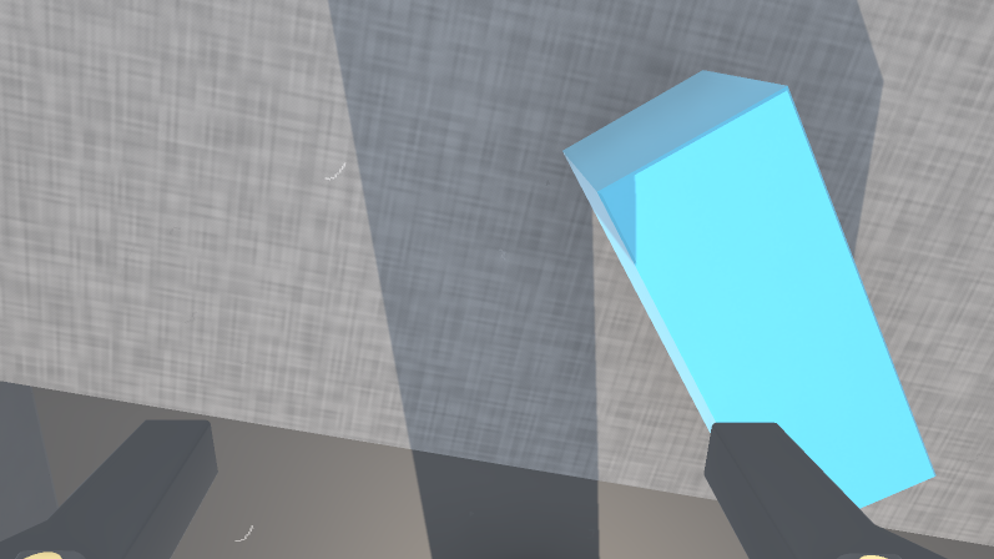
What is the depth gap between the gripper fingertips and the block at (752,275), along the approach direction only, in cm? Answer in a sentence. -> Looking down the gripper's axis, the fingertips are behind the block at (752,275) by 4.2 cm.
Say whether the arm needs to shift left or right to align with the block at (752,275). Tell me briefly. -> The block at (752,275) is positioned to the gripper's right.
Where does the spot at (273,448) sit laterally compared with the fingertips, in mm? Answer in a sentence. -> Measured sideways from the fingers, the position of the spot at (273,448) is 56 mm to the left.
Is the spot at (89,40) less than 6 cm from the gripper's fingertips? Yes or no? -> no
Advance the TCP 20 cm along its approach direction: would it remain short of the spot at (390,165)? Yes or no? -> no
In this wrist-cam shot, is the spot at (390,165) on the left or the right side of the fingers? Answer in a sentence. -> Relative to the gripper, the spot at (390,165) is on the left.
